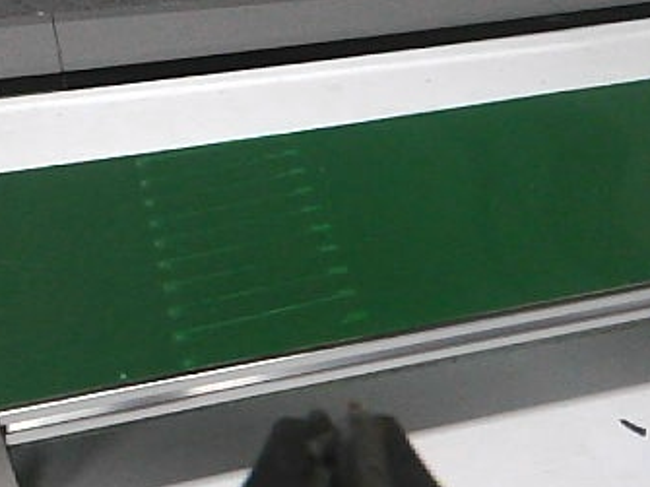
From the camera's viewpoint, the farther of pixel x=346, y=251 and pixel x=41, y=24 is pixel x=41, y=24.
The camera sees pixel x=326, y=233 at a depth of 43.6 cm.
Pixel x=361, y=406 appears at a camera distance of 42.2 cm.
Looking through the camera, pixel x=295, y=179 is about 46.6 cm away.
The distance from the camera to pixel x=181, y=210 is 44.8 cm.
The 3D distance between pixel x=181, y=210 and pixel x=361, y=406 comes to 12.4 cm.
